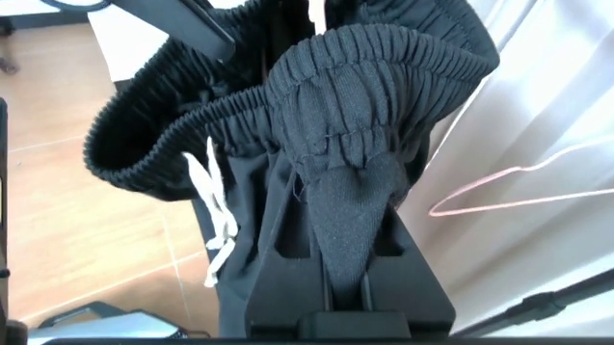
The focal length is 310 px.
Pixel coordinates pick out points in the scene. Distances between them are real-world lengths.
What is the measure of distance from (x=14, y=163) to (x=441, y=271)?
175.6cm

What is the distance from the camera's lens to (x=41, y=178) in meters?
1.28

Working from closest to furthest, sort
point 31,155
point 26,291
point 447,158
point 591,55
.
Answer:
point 591,55
point 447,158
point 26,291
point 31,155

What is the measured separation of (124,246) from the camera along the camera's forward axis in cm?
119.2

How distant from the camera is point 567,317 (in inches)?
27.88

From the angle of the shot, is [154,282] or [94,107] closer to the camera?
[154,282]

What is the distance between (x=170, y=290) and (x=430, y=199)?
3.168 ft

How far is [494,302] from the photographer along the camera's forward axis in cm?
87.5

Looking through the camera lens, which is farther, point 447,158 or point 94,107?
point 94,107

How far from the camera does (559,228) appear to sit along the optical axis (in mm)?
628

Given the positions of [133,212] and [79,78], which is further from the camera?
[79,78]

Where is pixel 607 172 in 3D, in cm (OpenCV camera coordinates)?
(51.2, -0.1, 52.1)

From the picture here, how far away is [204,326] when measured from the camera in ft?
3.55

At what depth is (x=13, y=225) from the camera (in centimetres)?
114.9

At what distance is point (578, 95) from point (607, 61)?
0.06 meters

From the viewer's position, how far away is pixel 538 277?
2.353ft

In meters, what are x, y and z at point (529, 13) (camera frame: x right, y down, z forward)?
(0.390, -0.278, 0.536)

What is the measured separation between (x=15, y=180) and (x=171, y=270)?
77.1cm

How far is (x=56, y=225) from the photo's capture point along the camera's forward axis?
46.63 inches

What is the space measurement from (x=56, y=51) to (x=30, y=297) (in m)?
1.43

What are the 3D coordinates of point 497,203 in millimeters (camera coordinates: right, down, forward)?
(457, 75, 737)

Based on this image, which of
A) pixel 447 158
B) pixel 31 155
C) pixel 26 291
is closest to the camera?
pixel 447 158

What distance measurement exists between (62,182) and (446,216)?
1.50 m
